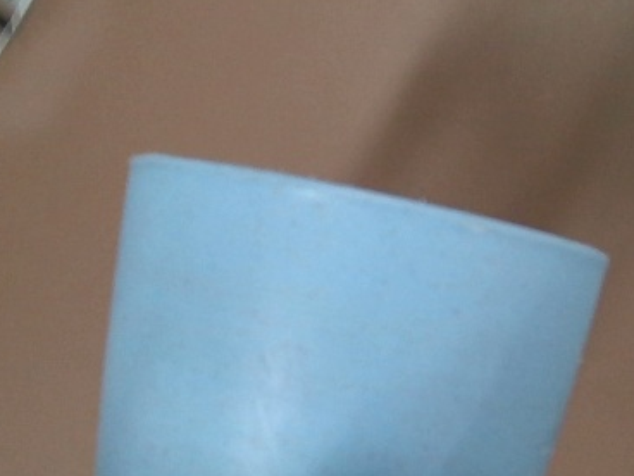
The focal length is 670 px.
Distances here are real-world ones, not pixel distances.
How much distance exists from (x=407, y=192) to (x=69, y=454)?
37.2cm

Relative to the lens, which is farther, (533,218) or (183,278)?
(533,218)

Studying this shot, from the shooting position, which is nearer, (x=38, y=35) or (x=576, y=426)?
(x=576, y=426)

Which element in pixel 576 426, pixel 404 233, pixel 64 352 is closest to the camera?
pixel 404 233

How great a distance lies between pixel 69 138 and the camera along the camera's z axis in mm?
605

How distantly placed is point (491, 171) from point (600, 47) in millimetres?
132

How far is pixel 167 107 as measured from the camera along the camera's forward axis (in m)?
0.593

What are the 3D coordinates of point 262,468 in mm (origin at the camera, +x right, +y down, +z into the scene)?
(-8, 34, 98)

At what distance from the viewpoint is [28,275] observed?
0.602m

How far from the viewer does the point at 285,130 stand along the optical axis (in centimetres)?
57.5

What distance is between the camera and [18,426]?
1.945ft

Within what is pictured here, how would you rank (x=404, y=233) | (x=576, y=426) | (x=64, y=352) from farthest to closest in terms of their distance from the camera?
(x=64, y=352), (x=576, y=426), (x=404, y=233)

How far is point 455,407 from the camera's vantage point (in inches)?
3.90

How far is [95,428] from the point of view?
582 mm

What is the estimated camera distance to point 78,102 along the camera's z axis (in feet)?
1.989

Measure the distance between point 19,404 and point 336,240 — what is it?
584 mm

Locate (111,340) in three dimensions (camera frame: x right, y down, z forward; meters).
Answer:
(-0.036, 0.018, 0.119)

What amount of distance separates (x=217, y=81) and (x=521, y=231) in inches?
20.50

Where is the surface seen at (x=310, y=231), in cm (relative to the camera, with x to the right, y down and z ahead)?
(-0.1, -0.1, 9.7)

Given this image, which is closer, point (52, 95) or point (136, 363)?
point (136, 363)

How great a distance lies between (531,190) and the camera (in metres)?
0.540

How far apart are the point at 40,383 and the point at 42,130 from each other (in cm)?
22.4

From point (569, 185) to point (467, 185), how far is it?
0.267 ft
